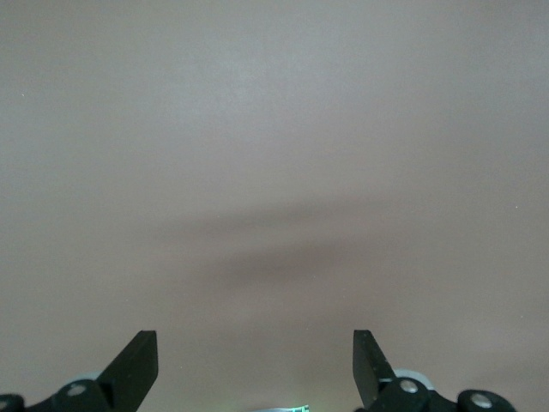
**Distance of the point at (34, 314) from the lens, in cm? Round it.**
60 cm.

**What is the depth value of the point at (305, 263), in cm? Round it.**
59 cm.

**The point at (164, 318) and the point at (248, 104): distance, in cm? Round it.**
It comes to 41 cm.

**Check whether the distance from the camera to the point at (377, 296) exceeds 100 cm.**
no

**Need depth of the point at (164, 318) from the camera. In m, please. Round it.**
Roughly 0.61 m from the viewpoint.

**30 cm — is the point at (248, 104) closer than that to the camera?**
no

